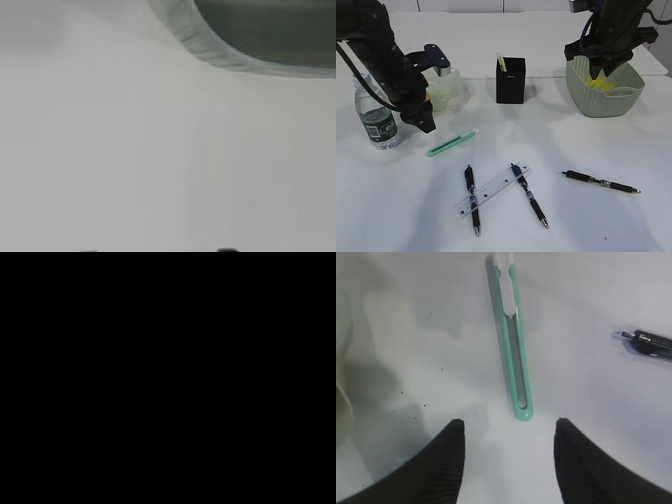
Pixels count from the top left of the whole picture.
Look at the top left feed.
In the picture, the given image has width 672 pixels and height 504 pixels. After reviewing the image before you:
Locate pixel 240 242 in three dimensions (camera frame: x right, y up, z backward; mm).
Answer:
(36, -58, -306)

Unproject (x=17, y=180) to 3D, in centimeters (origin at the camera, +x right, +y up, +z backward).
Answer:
(-7.0, -2.5, -28.6)

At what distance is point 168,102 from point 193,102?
13 millimetres

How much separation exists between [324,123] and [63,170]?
0.432 ft

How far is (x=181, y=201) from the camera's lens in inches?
11.84

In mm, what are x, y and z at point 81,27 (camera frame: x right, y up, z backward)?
(-41, 46, -293)

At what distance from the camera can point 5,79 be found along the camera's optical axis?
28.6cm

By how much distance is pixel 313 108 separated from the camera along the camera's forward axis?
0.315 m

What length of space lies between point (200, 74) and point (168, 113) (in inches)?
1.00

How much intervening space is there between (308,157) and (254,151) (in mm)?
29

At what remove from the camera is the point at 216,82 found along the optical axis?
30.5cm

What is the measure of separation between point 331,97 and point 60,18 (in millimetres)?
140

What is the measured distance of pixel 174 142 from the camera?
0.301m

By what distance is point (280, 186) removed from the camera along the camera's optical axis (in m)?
0.310

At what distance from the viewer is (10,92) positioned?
0.940ft

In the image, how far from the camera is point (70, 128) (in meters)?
0.291

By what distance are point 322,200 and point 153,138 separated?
92mm

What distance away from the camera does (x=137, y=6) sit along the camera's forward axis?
29.9 centimetres
